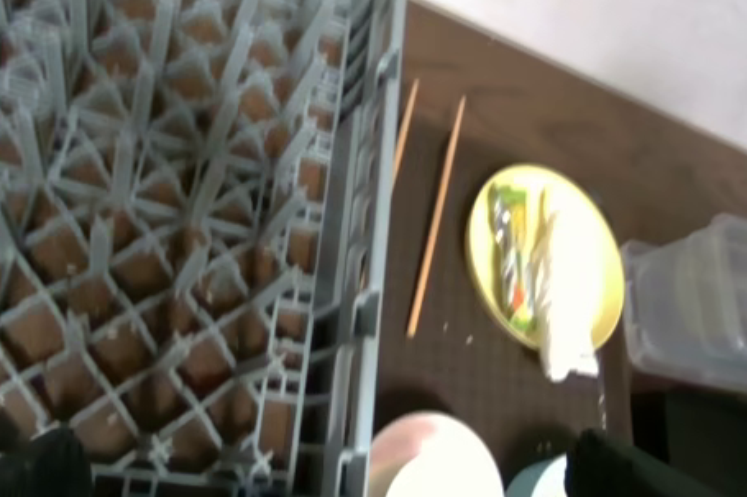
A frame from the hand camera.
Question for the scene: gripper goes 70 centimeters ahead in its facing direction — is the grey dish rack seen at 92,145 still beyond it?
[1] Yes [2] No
2
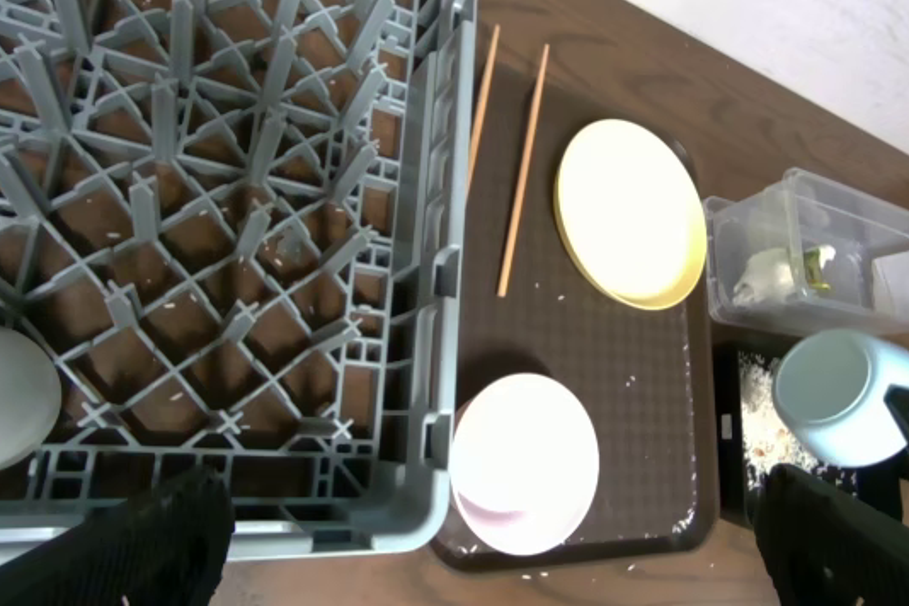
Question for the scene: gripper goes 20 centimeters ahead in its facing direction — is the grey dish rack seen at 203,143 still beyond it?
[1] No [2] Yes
2
